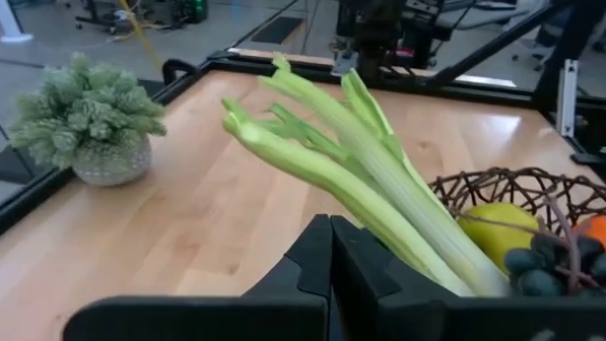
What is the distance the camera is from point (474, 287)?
0.19 m

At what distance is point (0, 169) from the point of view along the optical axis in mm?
1767

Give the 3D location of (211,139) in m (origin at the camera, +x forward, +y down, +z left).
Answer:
(0.518, -0.048, 0.144)

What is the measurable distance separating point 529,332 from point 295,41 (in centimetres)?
420.2

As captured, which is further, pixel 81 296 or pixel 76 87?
pixel 76 87

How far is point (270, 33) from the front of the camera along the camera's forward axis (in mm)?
4173

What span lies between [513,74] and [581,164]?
3564 millimetres

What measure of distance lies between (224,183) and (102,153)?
14.4 centimetres

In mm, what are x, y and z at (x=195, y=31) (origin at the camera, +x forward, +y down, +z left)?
(4257, -1790, 1394)

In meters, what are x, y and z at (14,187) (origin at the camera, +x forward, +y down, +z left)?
(1.667, 0.087, 1.492)

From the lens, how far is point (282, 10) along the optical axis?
201.90 inches

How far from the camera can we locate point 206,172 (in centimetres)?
44.9

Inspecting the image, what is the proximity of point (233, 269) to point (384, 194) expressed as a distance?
7.35 inches

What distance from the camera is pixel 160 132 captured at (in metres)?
0.40

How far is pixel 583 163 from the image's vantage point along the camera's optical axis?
20.36 inches

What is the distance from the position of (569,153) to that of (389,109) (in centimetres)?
30.7

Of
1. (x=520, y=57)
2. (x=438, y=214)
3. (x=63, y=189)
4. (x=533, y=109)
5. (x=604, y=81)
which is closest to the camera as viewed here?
(x=438, y=214)

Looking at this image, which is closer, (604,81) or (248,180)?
(248,180)

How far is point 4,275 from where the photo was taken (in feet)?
0.98

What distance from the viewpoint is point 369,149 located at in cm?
19.8

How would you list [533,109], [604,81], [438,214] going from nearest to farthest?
[438,214] → [533,109] → [604,81]

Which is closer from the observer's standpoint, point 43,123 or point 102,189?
point 43,123

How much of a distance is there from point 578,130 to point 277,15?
493.9cm
